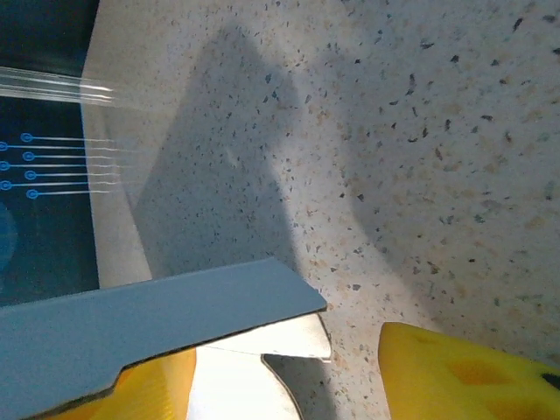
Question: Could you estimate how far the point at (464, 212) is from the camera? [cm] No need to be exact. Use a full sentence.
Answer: Relative to the camera, the point at (464, 212) sits at a depth of 9 centimetres.

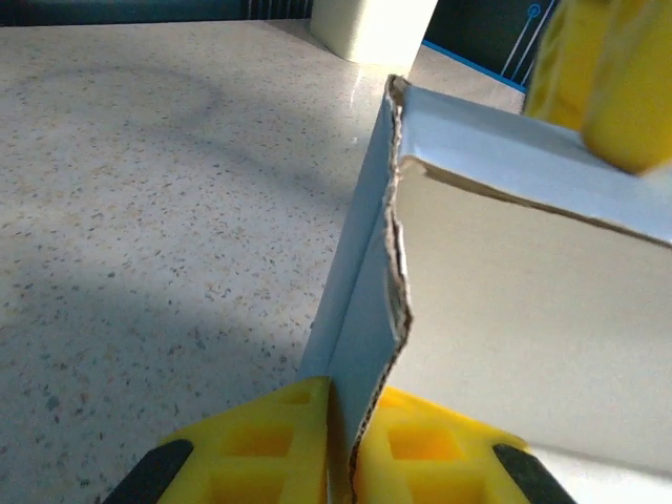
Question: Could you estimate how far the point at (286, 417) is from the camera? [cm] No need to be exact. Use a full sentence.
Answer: Relative to the camera, the point at (286, 417) sits at a depth of 7 centimetres.

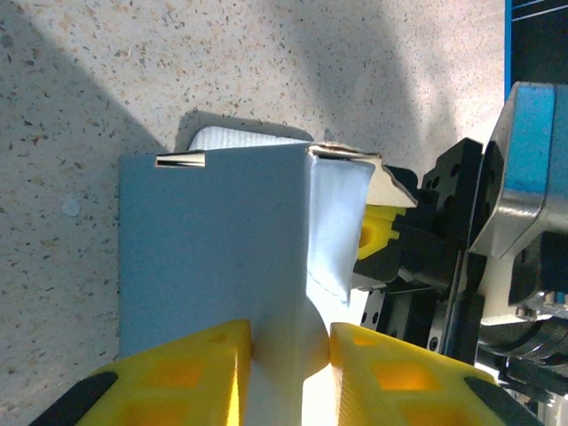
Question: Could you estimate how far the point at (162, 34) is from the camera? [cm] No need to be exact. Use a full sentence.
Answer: Relative to the camera, the point at (162, 34) sits at a depth of 18 centimetres.

